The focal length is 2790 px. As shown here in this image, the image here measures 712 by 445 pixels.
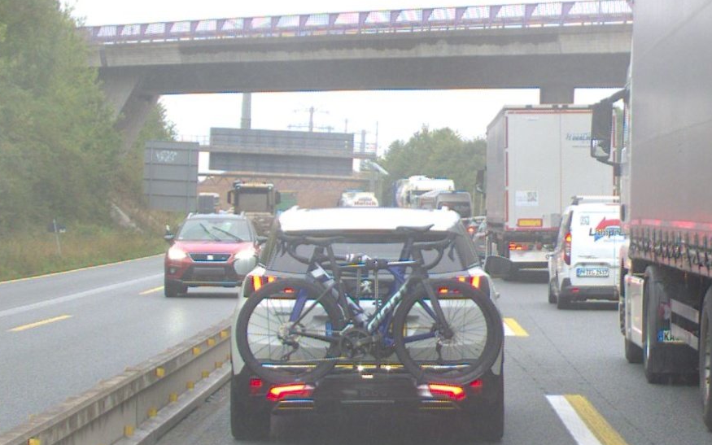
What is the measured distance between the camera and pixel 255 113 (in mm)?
17077

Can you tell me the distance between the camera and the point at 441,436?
1754cm

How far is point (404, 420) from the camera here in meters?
17.1

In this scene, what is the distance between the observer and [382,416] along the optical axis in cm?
1772

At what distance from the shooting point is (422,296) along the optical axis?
16.9 m

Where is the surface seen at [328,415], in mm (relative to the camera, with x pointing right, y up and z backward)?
(-169, -1180, -17150)

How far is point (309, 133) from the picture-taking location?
675 inches

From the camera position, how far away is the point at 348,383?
17.1m

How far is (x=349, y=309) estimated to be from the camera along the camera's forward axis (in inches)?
675

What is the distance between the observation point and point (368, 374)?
690 inches

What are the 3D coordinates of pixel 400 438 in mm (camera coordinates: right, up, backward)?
(274, -1314, -17032)

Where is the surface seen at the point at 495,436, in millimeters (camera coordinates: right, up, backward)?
(913, -1400, -18301)
